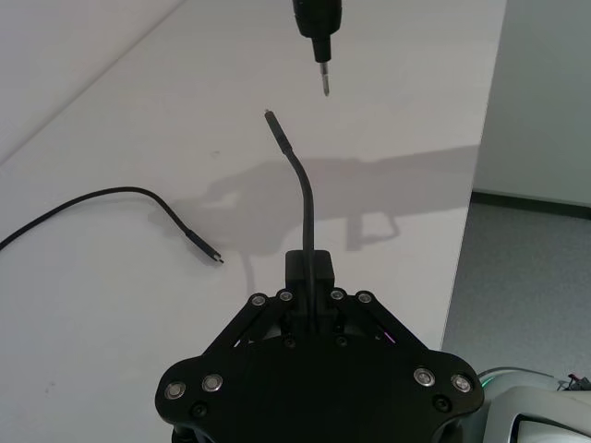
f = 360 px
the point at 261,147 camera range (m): 0.356
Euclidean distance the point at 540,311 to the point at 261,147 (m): 1.030
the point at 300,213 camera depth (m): 0.297
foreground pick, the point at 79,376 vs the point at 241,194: point at 79,376
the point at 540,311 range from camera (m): 1.012
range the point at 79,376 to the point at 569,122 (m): 1.142
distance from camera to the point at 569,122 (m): 0.919
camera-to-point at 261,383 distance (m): 0.102
